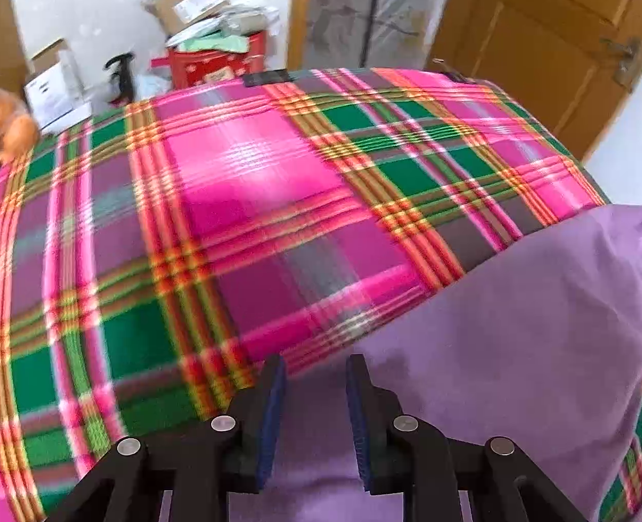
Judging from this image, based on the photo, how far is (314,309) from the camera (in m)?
0.150

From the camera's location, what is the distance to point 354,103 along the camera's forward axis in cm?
26.2

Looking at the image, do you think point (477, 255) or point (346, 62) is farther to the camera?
point (346, 62)

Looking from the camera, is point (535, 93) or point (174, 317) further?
point (535, 93)

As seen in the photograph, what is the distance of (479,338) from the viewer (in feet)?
0.469

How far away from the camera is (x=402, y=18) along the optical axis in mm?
1192

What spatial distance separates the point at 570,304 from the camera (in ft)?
0.527

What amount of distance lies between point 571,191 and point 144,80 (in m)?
1.147

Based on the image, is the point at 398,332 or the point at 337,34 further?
the point at 337,34

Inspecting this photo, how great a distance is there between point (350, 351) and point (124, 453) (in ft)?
0.326

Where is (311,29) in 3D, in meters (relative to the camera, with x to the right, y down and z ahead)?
(-0.042, -1.040, 1.134)

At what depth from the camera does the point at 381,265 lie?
0.169 m

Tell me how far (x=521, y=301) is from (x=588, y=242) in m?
0.119

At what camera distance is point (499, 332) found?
146 mm

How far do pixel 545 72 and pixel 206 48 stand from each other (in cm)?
110.4

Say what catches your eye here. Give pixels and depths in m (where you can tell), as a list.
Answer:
- wooden door [552,5]
- red box [212,63]: 0.705 m
- purple fleece garment [552,328]: 0.150 m

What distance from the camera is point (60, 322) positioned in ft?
0.414

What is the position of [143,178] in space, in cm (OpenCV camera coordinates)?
(-12.1, -5.8, 18.7)
